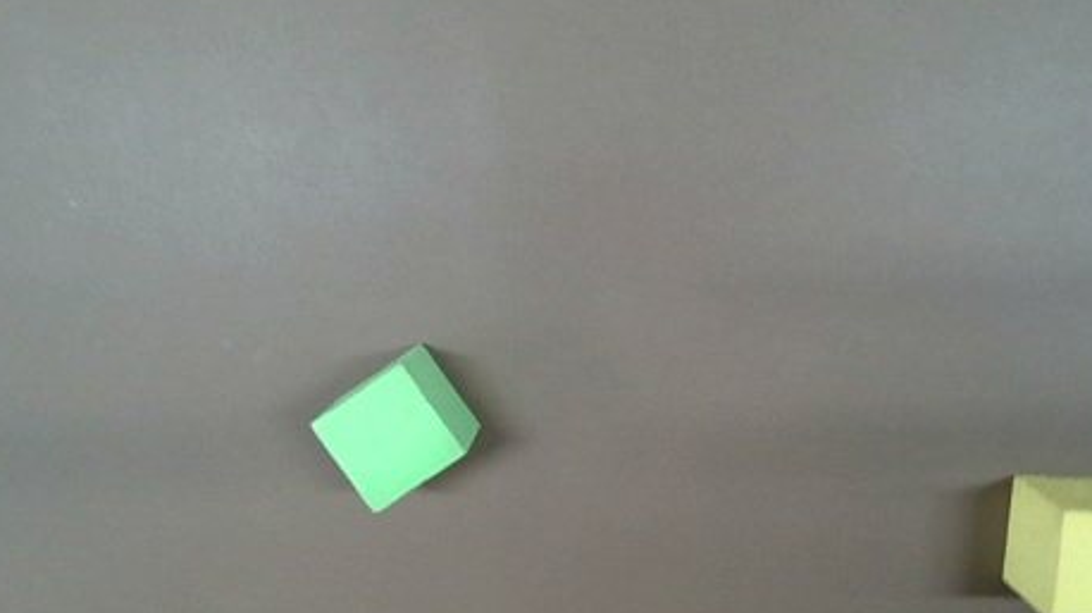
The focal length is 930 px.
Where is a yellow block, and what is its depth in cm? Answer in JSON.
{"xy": [1088, 549], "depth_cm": 47.2}
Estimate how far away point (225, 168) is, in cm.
52.6
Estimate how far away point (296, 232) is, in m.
0.53
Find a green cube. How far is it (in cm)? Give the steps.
Pixel: (392, 430)
Edges: (342, 470), (457, 389)
Span in pixels = sqrt((457 - 342)**2 + (470 - 389)**2) = 141 px
Actual span ~ 7.8 cm
Depth = focal length * actual span / span in pixels = 930 * 7.8 / 141 = 51.4 cm
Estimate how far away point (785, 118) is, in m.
0.51
